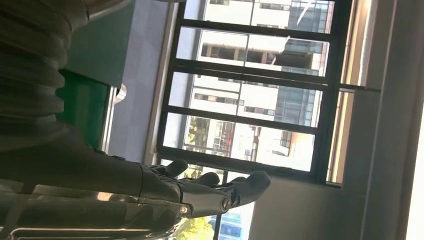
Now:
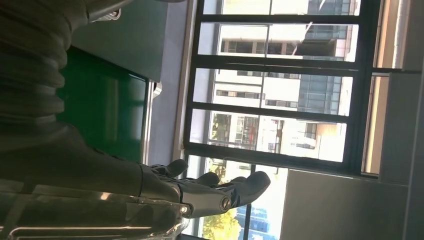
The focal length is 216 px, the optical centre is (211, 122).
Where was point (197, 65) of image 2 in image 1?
[175, 69]
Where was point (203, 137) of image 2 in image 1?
[178, 141]
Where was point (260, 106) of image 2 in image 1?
[236, 113]
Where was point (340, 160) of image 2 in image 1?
[308, 170]
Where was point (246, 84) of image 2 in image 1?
[224, 91]
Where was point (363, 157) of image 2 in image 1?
[329, 167]
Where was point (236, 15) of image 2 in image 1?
[217, 22]
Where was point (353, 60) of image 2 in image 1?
[323, 75]
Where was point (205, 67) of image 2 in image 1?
[183, 72]
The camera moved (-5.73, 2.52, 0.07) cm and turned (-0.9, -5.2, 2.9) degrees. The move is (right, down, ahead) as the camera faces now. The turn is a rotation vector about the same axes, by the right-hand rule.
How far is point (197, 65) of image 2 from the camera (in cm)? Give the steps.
Match in image 1: (175, 69)
Lens distortion: small
Corrected for the turn = (175, 69) rotated by (0.9, 5.2, -2.9) degrees = (192, 67)
Parallax in x = 192 - 197 = -5 px, too small to triangulate
Depth: about 269.2 cm
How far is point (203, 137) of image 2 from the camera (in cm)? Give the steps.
Match in image 1: (178, 141)
Lens distortion: small
Corrected for the turn = (178, 141) rotated by (0.9, 5.2, -2.9) degrees = (199, 139)
Parallax in x = 199 - 203 = -4 px, too small to triangulate
Depth: about 265.2 cm
